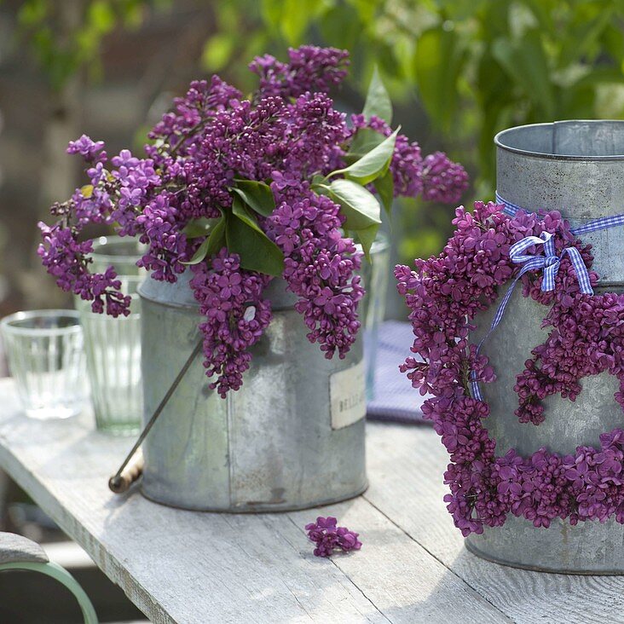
Does the gap between the lens and the point at (x=193, y=430) exceed 2 feet?
=> Yep
What's the distance from my viewpoint to the point at (x=536, y=140) in feet?
=> 4.4
nearer the camera? the clear drinking glass at (x=114, y=342) or the heart-shaped lilac wreath at (x=550, y=371)
=> heart-shaped lilac wreath
Can you measure the galvanized metal can at (x=568, y=425) to the point at (x=141, y=511) in feet?
=> 1.1
Checking: how far is the galvanized metal can at (x=568, y=425) from my camera right now in feet?
=> 4.2
What's the depth to the lilac bouquet at (x=252, y=204) in feet?
=> 4.3
Need depth of the point at (x=174, y=412) from the camera. [feet]
=> 4.6
Estimate the distance that separates the heart-shaped lilac wreath at (x=550, y=371) and the lilac bouquet at (x=252, y=204). [feet]
=> 0.8
